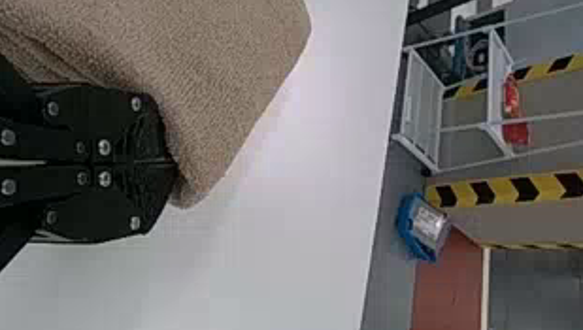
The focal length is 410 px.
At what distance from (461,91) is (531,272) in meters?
2.092

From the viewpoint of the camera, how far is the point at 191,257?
25.6 cm

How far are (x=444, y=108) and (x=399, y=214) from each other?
2.369 ft

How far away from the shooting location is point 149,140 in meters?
0.199

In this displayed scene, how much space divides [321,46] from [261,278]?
0.694 feet

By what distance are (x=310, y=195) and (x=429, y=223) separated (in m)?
1.726

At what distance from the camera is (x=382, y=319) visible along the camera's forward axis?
5.954 ft

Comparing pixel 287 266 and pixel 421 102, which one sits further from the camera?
pixel 421 102

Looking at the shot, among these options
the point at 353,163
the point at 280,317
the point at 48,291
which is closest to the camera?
the point at 48,291

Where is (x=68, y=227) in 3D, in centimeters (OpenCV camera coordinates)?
(-8.3, 2.3, 15.8)

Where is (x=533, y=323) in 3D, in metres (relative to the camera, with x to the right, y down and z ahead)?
(1.983, 1.304, 3.250)

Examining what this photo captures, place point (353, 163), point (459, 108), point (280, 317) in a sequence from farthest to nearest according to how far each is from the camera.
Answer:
1. point (459, 108)
2. point (353, 163)
3. point (280, 317)

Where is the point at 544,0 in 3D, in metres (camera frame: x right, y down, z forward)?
(1.388, -0.902, 2.149)

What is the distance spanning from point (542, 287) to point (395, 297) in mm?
2495

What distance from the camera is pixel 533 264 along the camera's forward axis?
3.468 m

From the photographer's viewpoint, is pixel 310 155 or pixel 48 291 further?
pixel 310 155

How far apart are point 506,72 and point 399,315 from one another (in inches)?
49.63

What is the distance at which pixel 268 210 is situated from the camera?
0.304m

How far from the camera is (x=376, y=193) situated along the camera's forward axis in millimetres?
396

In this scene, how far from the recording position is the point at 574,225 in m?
1.947

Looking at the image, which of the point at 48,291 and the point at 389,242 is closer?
the point at 48,291

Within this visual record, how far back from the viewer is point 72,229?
0.160 metres

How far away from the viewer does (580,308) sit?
4476 mm
